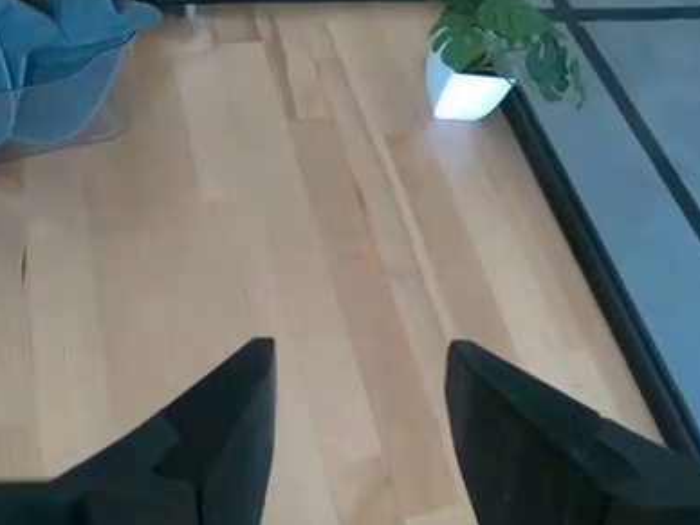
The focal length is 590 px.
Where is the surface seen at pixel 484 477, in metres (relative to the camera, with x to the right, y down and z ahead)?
(0.020, 0.033, 0.089)

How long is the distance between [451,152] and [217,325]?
29.7 cm

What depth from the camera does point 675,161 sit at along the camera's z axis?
199.3cm

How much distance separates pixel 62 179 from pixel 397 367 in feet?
1.048

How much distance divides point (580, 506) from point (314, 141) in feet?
1.707

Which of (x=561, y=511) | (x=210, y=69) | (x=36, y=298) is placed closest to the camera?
(x=561, y=511)

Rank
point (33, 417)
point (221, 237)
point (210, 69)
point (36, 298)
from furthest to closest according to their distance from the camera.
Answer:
1. point (210, 69)
2. point (221, 237)
3. point (36, 298)
4. point (33, 417)

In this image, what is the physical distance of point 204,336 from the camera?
0.443 meters

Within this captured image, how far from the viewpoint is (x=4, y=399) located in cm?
38.5

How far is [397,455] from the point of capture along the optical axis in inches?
17.07

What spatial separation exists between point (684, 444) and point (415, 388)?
22.1 centimetres

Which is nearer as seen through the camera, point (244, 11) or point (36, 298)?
point (36, 298)

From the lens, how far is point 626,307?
533mm

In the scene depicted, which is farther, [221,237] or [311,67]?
[311,67]

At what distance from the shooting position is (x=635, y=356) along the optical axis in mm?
516

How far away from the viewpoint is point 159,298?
0.449 meters

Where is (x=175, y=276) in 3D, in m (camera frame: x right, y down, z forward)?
(-0.140, 0.012, 0.461)

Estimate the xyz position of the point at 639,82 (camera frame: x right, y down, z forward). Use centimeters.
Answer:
(101.8, -63.6, 216.3)

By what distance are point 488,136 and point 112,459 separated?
1.976 ft

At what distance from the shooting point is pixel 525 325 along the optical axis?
1.698 feet

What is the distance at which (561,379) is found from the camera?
0.498m

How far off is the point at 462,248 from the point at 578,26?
2051 mm

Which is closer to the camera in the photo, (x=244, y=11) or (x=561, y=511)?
(x=561, y=511)
